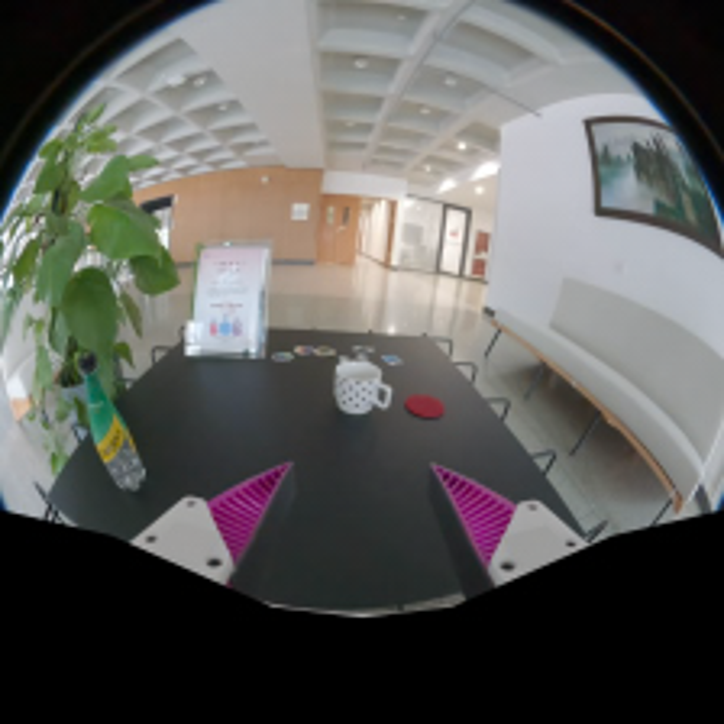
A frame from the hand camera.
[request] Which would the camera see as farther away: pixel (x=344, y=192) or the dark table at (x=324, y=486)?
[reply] My answer is pixel (x=344, y=192).
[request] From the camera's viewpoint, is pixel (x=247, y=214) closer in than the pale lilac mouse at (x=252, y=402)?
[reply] There isn't a pale lilac mouse in this view.
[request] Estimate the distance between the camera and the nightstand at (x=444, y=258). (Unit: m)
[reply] This image doesn't seem to have a nightstand in it.
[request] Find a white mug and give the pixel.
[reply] (x=363, y=389)
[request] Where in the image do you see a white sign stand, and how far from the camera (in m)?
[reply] (x=231, y=302), 0.72 m
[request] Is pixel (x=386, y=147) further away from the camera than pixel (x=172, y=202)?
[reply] no
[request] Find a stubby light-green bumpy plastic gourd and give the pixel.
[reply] I don't see the stubby light-green bumpy plastic gourd anywhere in the frame.
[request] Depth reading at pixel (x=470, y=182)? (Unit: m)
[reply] That's 5.43 m.
